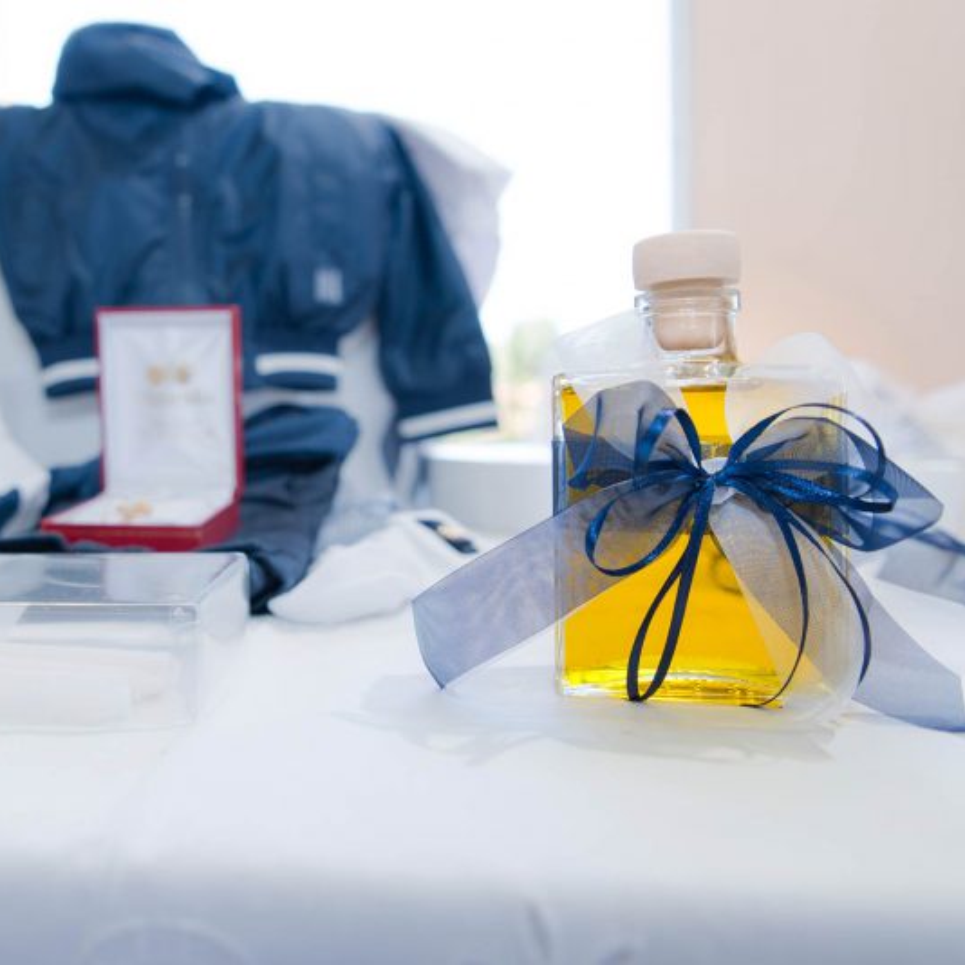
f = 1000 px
- How long is the glass bottle at (716,593), measured along its longest visible side (centimetres)?
= 12.9
- From this vantage point, how far off is the glass bottle at (716,593) (centimetres)?
= 27.3
